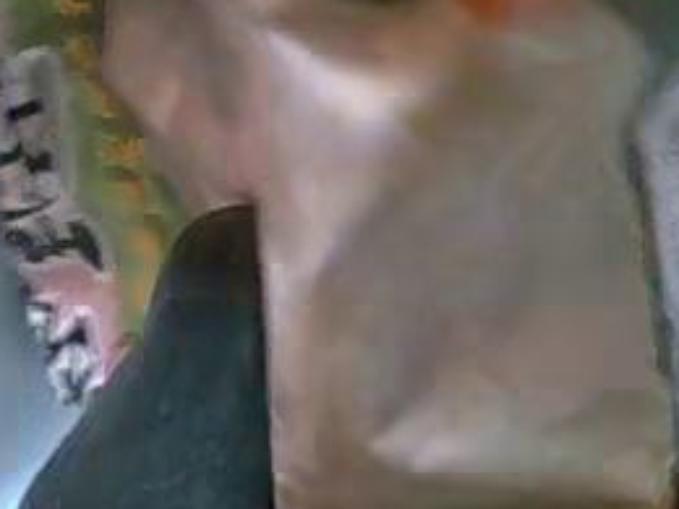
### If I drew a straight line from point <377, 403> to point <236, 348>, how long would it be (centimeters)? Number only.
1.1

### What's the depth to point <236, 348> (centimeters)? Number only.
6.5

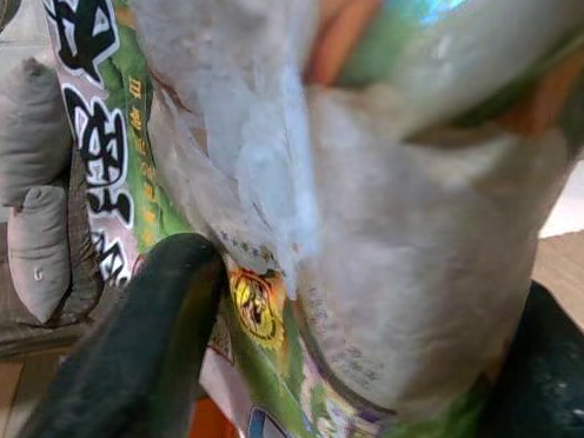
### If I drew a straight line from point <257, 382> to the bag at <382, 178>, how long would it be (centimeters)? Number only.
5.9

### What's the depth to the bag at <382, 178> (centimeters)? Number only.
5.1

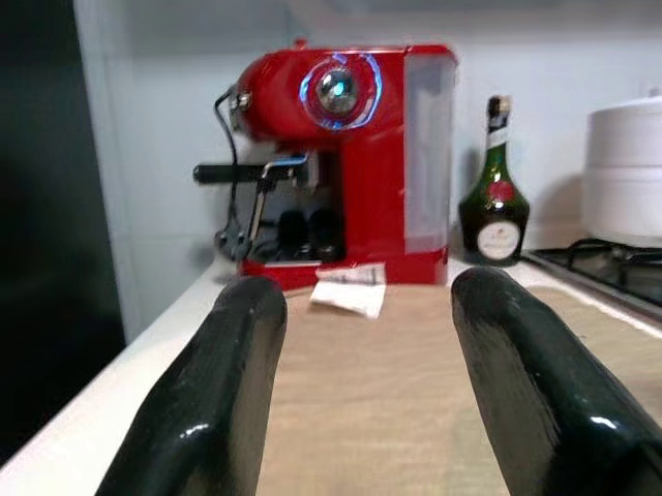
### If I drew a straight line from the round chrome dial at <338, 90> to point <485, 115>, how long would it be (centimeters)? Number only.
30.9

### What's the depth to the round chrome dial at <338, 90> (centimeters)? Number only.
42.6

